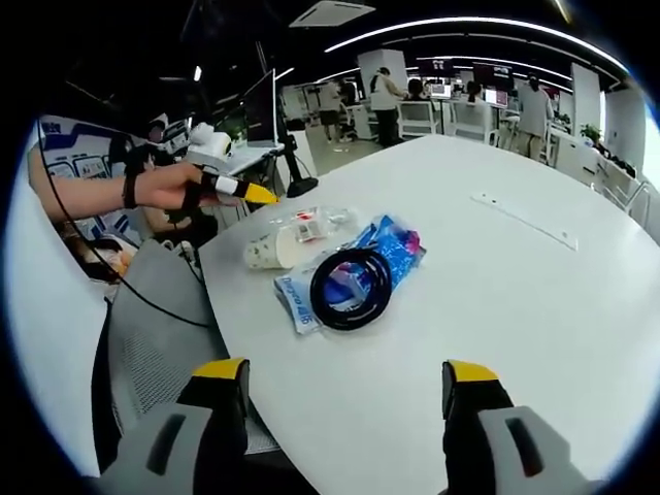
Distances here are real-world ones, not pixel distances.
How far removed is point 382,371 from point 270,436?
154 mm

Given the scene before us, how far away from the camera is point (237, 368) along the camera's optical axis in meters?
0.086

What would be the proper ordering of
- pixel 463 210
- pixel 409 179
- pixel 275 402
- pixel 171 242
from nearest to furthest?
pixel 275 402 → pixel 463 210 → pixel 409 179 → pixel 171 242

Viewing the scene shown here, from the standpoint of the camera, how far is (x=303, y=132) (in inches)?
69.23

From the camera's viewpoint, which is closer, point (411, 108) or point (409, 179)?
point (409, 179)

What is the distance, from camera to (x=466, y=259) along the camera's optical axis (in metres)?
0.309

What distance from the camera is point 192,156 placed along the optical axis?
0.854 feet

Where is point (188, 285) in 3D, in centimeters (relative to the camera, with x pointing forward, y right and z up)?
(37.0, -31.5, -5.3)

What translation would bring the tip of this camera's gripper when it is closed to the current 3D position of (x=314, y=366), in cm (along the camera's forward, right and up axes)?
(11.2, -4.3, -7.4)

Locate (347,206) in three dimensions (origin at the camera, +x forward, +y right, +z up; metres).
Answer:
(0.497, 0.016, 0.122)

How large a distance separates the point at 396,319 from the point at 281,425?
0.640ft

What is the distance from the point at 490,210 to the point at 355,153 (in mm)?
3278

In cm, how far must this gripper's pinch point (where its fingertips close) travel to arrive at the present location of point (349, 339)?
13.8

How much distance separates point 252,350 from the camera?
0.270 metres

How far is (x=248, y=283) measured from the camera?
0.375 m

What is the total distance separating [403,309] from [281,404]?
0.644 ft

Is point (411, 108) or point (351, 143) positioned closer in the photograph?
point (411, 108)

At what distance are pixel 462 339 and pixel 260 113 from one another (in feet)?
2.542

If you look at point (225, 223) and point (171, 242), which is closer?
point (171, 242)

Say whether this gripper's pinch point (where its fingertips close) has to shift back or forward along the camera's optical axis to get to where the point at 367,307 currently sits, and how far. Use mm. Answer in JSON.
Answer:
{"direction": "forward", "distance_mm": 130}

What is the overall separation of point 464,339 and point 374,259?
0.511 ft

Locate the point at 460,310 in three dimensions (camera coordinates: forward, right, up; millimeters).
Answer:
(250, 158, -68)

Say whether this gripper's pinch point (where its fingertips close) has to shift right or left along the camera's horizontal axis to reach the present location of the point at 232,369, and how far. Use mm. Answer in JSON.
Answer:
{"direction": "left", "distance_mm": 62}

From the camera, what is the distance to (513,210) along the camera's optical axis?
372 millimetres

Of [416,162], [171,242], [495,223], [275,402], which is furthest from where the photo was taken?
[171,242]

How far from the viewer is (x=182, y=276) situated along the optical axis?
36.7 cm

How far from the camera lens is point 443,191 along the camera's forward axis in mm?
474
